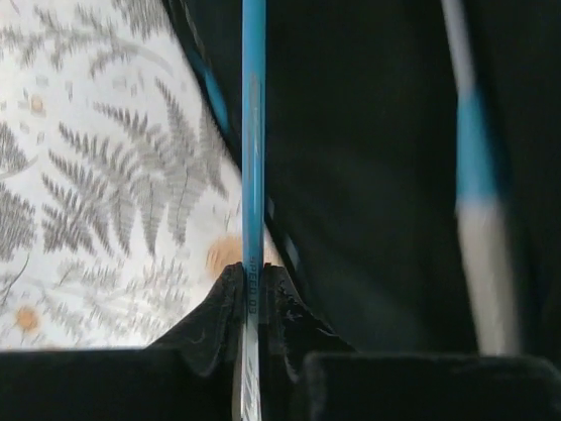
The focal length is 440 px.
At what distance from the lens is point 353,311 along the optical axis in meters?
0.264

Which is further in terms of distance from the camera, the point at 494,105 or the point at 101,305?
the point at 101,305

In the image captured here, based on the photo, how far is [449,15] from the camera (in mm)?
212

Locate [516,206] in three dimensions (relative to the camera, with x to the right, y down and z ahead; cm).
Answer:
(12.4, -0.2, 23.2)

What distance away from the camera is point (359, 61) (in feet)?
0.737

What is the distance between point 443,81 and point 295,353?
18.9cm

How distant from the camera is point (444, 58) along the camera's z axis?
0.218 meters

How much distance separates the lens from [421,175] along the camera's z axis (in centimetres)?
23.6

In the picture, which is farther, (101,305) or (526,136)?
(101,305)

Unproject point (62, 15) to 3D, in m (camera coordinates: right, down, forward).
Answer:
(-0.125, -0.111, 0.244)

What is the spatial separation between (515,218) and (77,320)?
0.292m

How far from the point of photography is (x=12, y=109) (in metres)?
0.266

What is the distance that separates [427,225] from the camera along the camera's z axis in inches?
9.56

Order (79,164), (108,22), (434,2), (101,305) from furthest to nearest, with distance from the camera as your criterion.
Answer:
(101,305)
(79,164)
(108,22)
(434,2)

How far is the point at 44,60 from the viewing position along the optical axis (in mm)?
253

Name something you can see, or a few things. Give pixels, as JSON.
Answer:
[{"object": "light-blue racket", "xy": [252, 125]}]

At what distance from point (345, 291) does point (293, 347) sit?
0.615 feet

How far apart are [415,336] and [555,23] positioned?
0.178 metres
